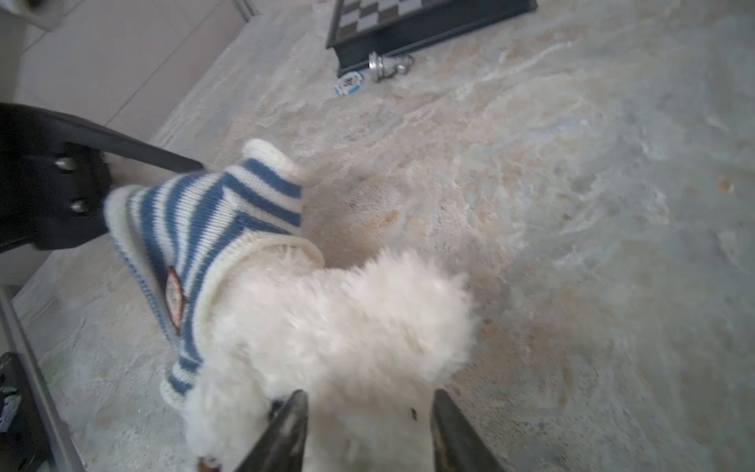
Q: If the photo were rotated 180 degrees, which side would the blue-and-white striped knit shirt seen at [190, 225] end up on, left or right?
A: Right
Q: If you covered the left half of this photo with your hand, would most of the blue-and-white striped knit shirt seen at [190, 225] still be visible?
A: No
